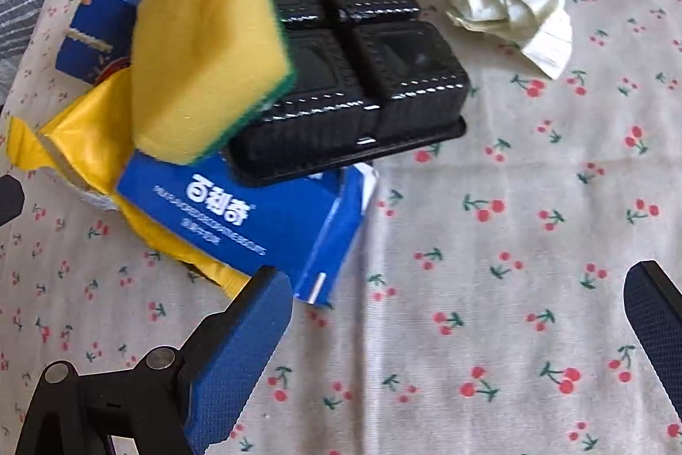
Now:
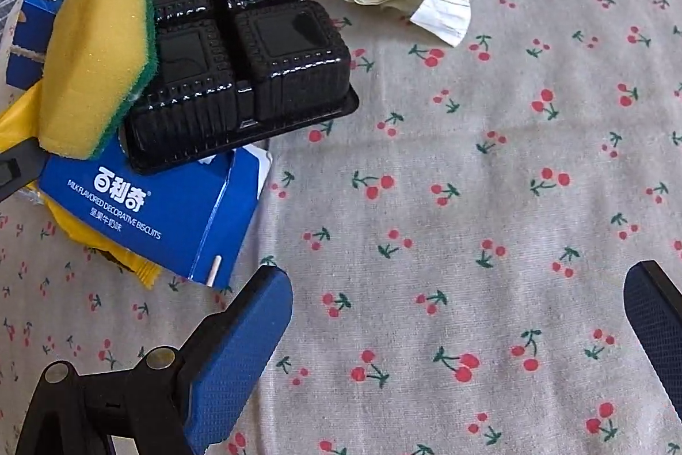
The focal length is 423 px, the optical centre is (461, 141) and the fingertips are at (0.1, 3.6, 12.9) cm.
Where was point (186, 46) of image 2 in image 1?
[307, 56]
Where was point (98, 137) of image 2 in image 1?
[209, 144]
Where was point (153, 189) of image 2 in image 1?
[259, 202]
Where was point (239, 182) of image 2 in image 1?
[350, 199]
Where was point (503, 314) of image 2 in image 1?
[603, 331]
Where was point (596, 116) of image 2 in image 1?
[679, 153]
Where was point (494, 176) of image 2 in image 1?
[595, 205]
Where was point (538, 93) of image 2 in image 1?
[630, 129]
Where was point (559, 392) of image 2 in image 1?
[647, 401]
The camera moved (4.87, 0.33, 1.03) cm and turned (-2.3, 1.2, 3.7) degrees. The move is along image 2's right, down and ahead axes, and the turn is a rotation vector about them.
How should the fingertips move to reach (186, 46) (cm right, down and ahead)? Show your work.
Match in image 1: (307, 56)
Lens distortion: too large to triangulate
Depth ≈ 15.0 cm
Right of the camera ≈ -11.8 cm
Down from the camera ≈ -4.0 cm
Offset = (right, down, depth) - fingertips = (-11.8, -4.0, 15.0) - (0.1, 3.6, 12.9) = (-11.9, -7.6, 2.1) cm
Is that point where the fingertips would close? no
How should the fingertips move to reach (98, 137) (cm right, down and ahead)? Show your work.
Match in image 1: (209, 144)
Lens distortion: too large to triangulate
Depth ≈ 11.8 cm
Right of the camera ≈ -14.0 cm
Down from the camera ≈ -0.1 cm
Offset = (right, down, depth) - fingertips = (-14.0, -0.1, 11.8) - (0.1, 3.6, 12.9) = (-14.1, -3.7, -1.1) cm
Is that point where the fingertips would close? no
